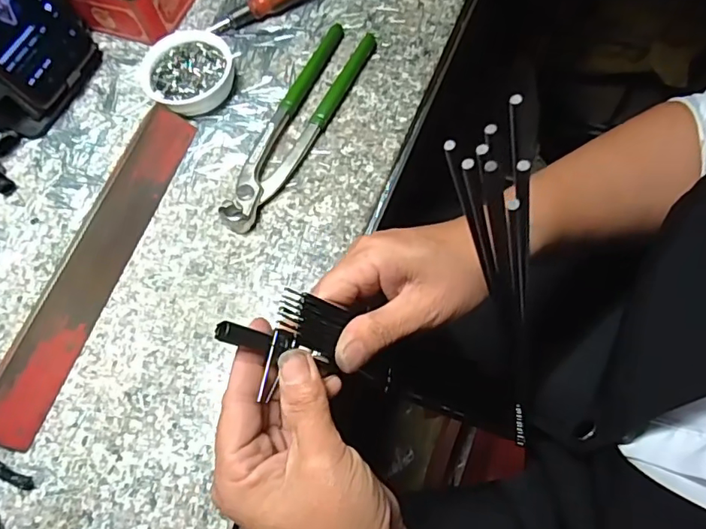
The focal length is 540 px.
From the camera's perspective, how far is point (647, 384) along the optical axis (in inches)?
10.57

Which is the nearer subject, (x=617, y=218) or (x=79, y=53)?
(x=617, y=218)

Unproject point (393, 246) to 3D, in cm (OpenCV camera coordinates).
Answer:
(2.1, -0.9, 27.8)

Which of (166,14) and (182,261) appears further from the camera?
(166,14)

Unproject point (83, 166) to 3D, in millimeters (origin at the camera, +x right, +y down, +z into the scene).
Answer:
(-217, -79, 434)

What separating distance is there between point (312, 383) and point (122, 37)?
399 mm

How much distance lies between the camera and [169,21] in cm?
47.4

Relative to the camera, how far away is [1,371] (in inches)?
13.20

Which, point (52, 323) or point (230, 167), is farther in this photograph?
point (230, 167)

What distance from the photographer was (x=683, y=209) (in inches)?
11.22

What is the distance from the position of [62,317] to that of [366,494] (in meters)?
0.247

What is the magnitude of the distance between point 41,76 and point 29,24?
0.124 ft

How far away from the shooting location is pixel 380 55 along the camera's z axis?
45.2 cm

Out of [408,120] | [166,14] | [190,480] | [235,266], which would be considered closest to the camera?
[190,480]

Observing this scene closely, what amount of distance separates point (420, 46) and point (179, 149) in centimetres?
21.5

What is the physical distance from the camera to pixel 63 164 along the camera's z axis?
1.434ft

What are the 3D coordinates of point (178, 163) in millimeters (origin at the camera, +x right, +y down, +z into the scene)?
(-137, -79, 423)

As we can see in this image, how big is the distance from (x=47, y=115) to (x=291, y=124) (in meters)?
0.207

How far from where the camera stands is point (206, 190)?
0.412 m

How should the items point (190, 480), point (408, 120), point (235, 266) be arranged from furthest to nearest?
point (408, 120) → point (235, 266) → point (190, 480)

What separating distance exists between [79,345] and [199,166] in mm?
158

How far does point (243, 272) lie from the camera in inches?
14.93

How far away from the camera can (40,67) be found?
43.2 cm
